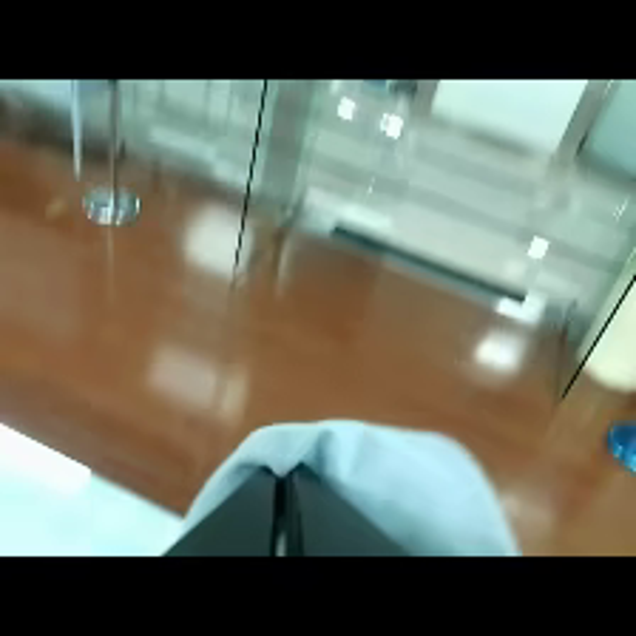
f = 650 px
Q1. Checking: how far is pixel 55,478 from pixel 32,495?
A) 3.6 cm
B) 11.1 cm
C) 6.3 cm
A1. A

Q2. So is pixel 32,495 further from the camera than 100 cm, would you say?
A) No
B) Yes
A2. A

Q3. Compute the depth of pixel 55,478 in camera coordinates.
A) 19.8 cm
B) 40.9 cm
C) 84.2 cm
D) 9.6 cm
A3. C

